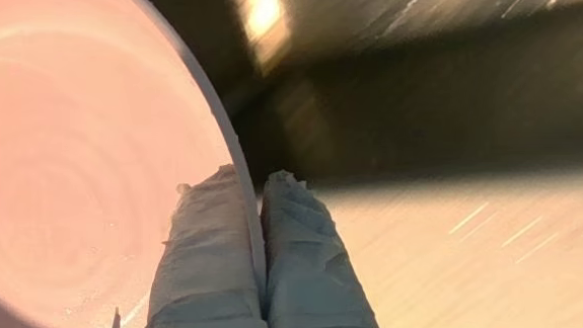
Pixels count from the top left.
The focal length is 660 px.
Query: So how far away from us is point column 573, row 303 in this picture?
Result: 0.271m.
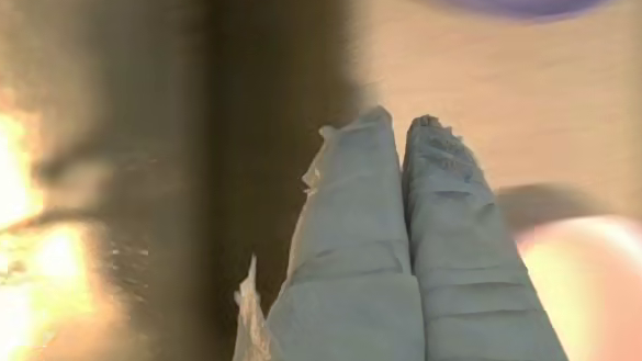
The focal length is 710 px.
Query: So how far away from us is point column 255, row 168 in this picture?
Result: 0.417m.
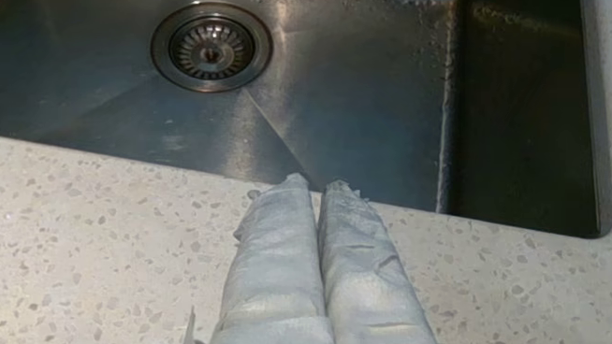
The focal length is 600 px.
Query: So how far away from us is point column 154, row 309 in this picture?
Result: 0.220m.
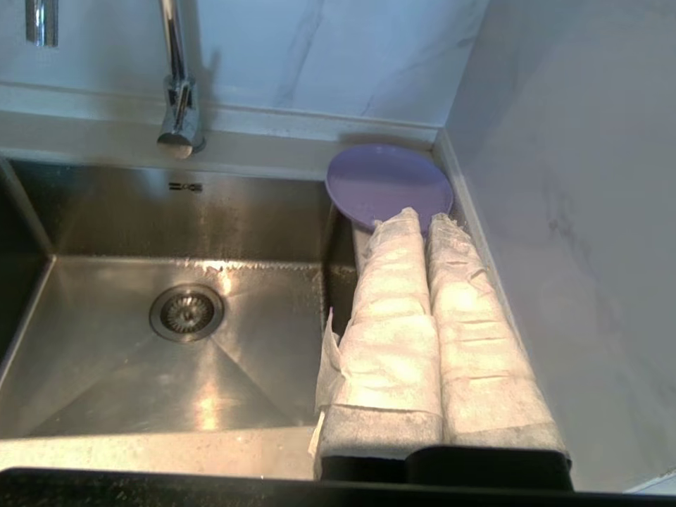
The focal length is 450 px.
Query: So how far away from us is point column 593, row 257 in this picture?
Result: 0.409m.
